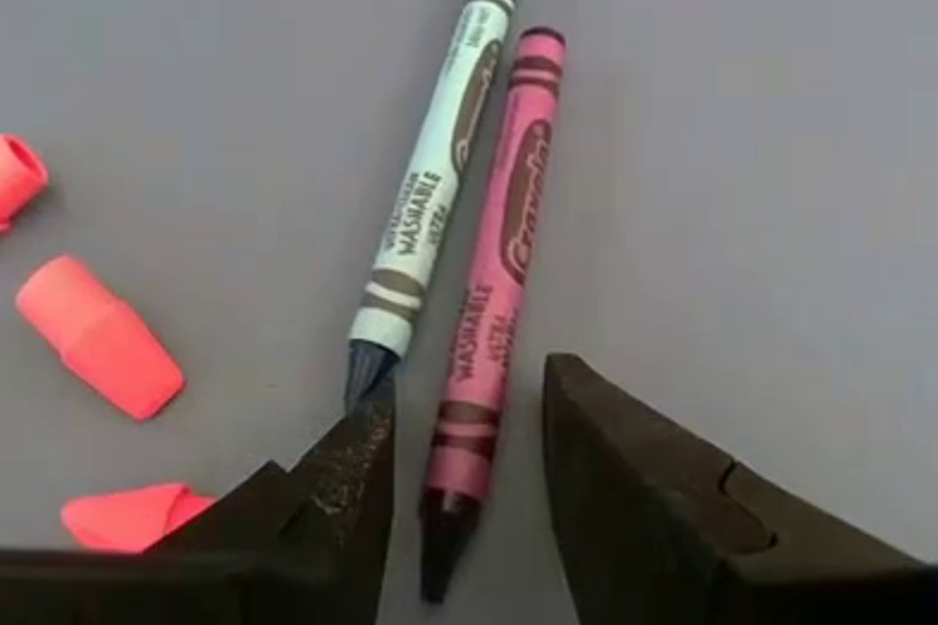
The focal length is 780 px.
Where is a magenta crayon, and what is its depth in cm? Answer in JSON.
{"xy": [464, 437], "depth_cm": 10.0}
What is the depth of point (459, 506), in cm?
9.7
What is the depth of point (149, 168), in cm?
12.5
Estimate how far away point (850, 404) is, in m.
0.108
